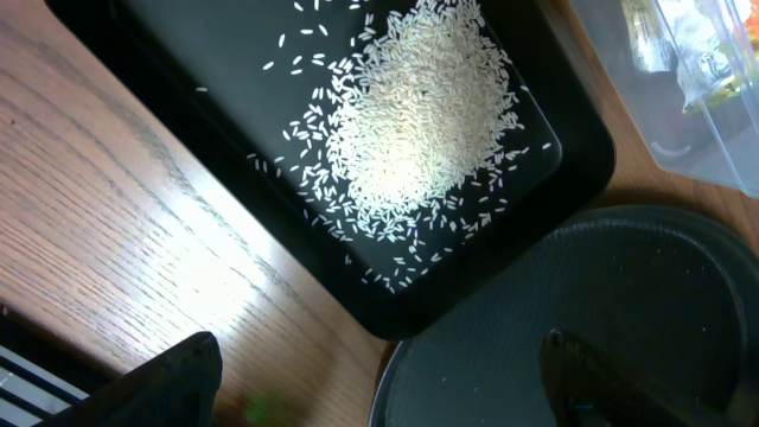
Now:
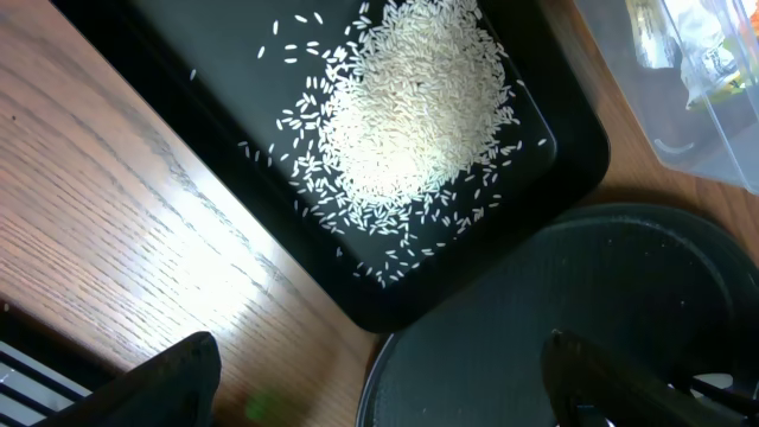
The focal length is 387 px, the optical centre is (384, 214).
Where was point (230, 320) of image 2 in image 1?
[229, 323]
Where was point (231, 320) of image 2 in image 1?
[230, 323]
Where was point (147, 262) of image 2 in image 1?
[146, 266]
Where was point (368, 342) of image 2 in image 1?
[367, 345]
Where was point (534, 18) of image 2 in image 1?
[531, 23]
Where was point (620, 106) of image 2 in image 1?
[618, 110]
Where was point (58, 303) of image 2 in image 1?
[57, 306]
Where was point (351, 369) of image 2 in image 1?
[350, 372]
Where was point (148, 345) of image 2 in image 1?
[147, 349]
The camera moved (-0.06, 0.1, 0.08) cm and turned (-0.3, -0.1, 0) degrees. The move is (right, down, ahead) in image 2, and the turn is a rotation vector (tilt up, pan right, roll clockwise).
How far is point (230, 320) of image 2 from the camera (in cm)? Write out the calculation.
Same point in image 1: (229, 323)
Lens distortion: small
Without the rotation = (229, 323) rotated by (0.3, 0.1, 0) degrees = (230, 321)
Disparity in y = 321 − 320 = 1 px, too small to triangulate
Depth ≈ 27.2 cm
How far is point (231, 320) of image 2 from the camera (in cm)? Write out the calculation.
Same point in image 1: (230, 323)
Lens distortion: small
Without the rotation = (230, 323) rotated by (0.3, 0.1, 0) degrees = (231, 321)
Disparity in y = 321 − 320 = 1 px, too small to triangulate
Depth ≈ 27.2 cm
